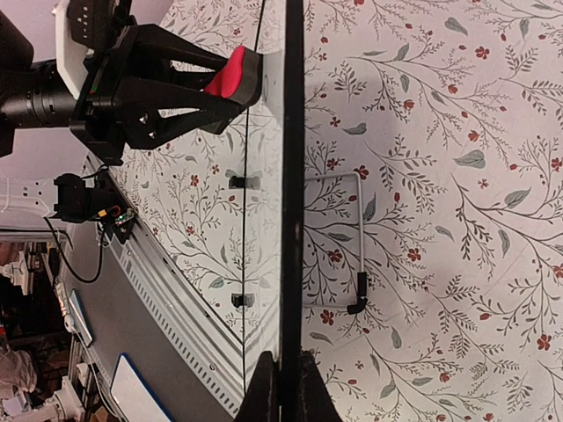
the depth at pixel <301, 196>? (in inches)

3.0 inches

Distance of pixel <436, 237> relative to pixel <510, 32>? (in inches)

10.0 inches

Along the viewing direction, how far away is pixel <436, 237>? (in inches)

10.8 inches

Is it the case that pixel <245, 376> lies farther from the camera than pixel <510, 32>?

yes

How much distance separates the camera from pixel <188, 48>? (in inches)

6.9 inches

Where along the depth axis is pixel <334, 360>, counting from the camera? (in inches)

12.7 inches

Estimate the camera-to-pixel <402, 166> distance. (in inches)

11.6 inches

